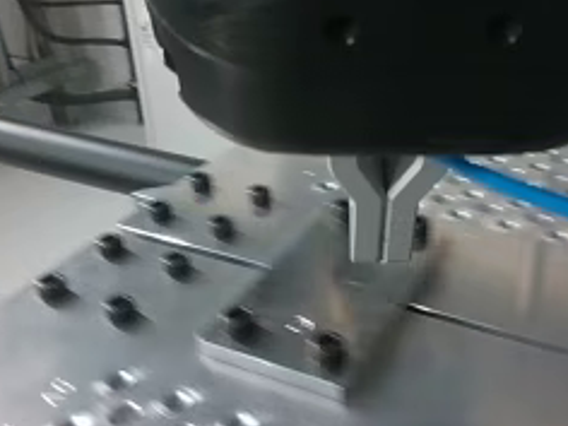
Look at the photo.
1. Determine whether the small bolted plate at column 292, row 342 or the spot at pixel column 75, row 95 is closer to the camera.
The small bolted plate at column 292, row 342
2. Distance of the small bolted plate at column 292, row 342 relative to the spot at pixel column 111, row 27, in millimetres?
1969 millimetres
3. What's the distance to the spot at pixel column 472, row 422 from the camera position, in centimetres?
19.4 centimetres
